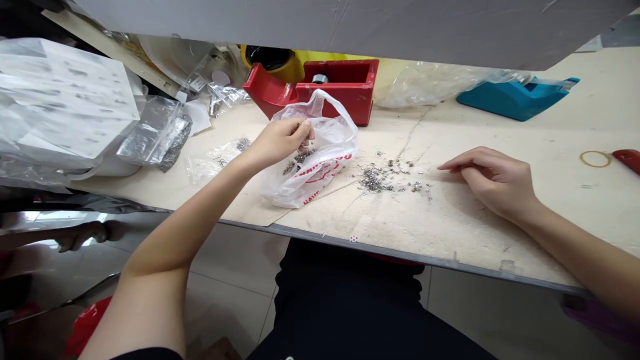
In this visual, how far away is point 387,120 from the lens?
298 millimetres

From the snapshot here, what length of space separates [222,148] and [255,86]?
17.4cm

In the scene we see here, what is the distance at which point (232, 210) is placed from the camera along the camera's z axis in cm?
30.0

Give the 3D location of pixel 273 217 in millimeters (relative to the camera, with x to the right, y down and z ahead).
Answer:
(-90, 89, 279)

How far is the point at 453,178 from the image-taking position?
252 millimetres

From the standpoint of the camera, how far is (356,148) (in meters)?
0.234

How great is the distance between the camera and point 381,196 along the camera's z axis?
26.2cm

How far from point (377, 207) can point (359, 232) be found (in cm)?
6.1

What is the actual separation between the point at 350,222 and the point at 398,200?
9.2 cm

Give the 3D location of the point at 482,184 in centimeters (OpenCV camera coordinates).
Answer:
(18.9, 0.7, 18.8)

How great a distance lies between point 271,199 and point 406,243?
22.5 cm

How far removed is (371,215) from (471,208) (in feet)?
0.483

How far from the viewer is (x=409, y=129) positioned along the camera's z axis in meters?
0.287

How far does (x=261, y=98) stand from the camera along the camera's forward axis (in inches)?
10.26

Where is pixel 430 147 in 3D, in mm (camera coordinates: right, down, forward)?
(183, -74, 271)

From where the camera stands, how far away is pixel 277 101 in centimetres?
27.6

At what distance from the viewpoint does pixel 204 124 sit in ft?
1.155
